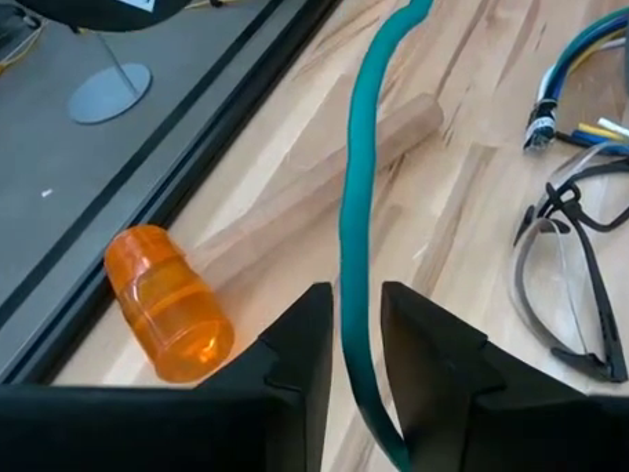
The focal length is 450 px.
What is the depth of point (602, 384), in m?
0.21
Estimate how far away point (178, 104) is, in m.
1.83
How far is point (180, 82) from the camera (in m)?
1.93
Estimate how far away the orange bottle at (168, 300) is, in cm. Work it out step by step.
True size ≈ 4.6 cm
Endpoints: (130, 323), (202, 281)
Apparent size = √((202 − 130)² + (323 − 281)²) = 83 px
Depth = focal length × true size ÷ apparent size = 450 × 4.6 ÷ 83 = 24.9 cm
